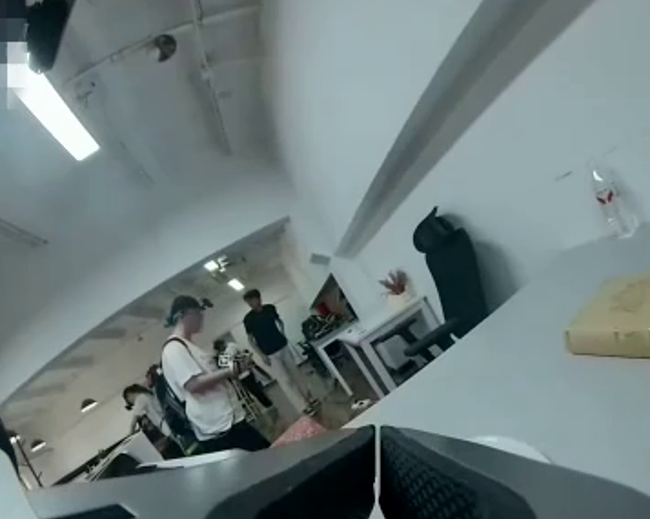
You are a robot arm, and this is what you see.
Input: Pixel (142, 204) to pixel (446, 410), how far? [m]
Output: 3.35
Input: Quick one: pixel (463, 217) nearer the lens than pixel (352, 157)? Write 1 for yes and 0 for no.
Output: 1
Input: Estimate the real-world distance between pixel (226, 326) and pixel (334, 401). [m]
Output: 2.65
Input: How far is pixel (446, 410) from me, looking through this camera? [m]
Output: 0.37
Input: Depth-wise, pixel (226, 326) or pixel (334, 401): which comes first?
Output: pixel (334, 401)
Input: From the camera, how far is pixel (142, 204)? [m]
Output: 2.81
